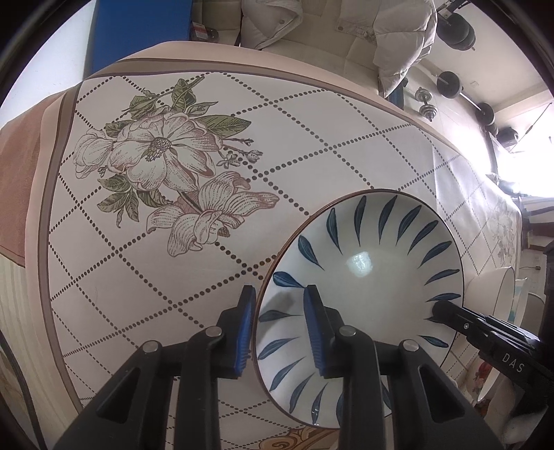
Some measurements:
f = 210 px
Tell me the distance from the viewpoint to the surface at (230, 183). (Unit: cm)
14.5 cm

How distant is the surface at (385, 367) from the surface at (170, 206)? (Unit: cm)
15.7 cm

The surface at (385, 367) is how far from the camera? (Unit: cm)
6.1 cm

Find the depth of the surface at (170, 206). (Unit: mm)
138 mm

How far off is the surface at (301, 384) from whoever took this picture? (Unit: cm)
12.3 cm

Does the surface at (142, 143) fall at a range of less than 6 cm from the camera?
no

